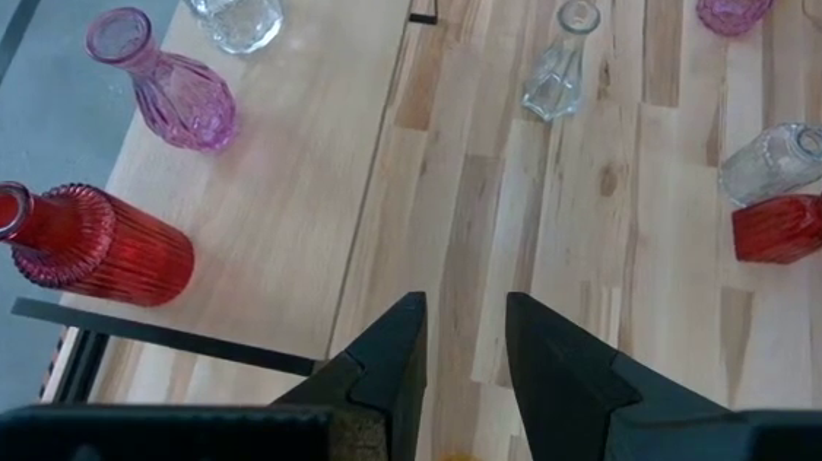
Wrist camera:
> Work out how much the end effector should move sideways and vertically to point at the purple vase at (x=181, y=91).
17.0 centimeters to the left and 3.7 centimeters up.
> How far forward along the tool axis does the red vase at (x=94, y=248) sit relative to the gripper's fingertips?
Approx. 13.5 centimeters.
> tcp to the purple vase at (x=181, y=91) along the approach axis, how far
Approx. 21.8 centimeters.
